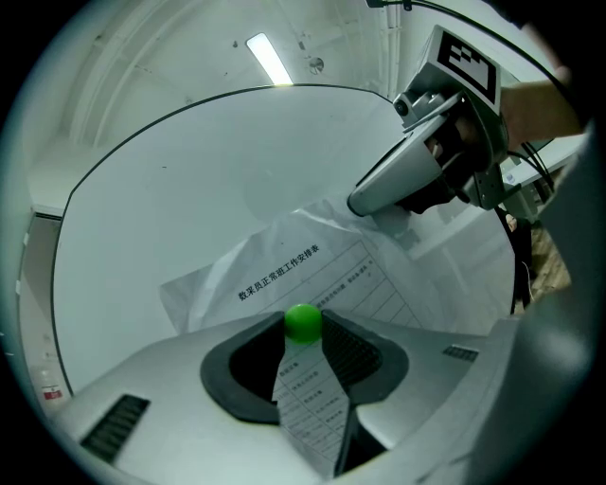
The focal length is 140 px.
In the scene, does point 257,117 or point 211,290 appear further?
point 257,117

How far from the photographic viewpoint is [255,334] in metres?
0.071

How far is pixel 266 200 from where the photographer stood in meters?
0.139

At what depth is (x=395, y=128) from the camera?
0.866 feet

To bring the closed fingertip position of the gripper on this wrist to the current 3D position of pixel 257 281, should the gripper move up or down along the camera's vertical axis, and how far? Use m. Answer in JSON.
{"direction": "up", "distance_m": 0.021}

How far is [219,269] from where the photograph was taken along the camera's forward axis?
0.109 metres

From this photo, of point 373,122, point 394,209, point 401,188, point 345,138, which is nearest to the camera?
point 401,188

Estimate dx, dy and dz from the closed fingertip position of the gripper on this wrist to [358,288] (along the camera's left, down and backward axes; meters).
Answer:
(-0.041, -0.013, -0.006)

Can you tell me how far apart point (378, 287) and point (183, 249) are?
184 millimetres

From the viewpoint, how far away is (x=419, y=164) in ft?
0.248

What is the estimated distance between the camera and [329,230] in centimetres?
13.3

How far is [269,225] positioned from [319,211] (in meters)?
0.051

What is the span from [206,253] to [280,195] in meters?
0.091

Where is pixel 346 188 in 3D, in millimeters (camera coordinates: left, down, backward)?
(-51, -62, -157)

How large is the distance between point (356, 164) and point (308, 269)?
16.1 centimetres

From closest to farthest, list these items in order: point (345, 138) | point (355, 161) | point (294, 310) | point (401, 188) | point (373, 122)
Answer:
point (401, 188) → point (294, 310) → point (355, 161) → point (345, 138) → point (373, 122)

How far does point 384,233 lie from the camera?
0.460ft

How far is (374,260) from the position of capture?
0.415ft

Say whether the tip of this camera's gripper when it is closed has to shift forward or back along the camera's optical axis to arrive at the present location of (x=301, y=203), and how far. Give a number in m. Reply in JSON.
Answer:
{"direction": "forward", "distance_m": 0.033}

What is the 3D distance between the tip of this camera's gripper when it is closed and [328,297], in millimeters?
15

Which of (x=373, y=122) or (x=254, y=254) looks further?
(x=373, y=122)

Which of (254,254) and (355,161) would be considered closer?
(254,254)

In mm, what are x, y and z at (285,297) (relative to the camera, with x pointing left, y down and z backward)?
(13, 44, -108)

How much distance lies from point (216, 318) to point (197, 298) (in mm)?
23

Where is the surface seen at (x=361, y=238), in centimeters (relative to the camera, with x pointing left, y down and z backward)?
(-5.7, -0.3, -13.3)

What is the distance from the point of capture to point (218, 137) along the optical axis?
0.572 feet

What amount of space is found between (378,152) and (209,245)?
0.894 feet
